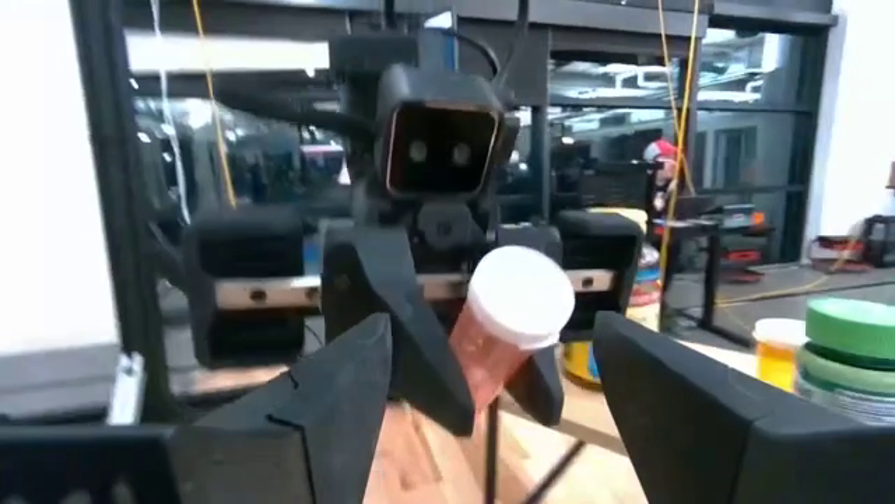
(1) To start with the rightmost of the two items in the image, which should the arm pick up, the fish oil jar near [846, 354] or the orange vial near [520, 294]?
Solution: the fish oil jar
(2) If a robot asked for the item further left, in the camera's view, chose wrongly, which did it take, the orange vial or the fish oil jar?
Solution: the fish oil jar
(3) A time-of-flight sensor at the camera times light round trips. Which gives the longer round trip: the orange vial or the fish oil jar?
Solution: the fish oil jar
(4) If a function returns true when its first argument is farther from the camera, does `check(the orange vial, the fish oil jar)` return true?
Solution: no
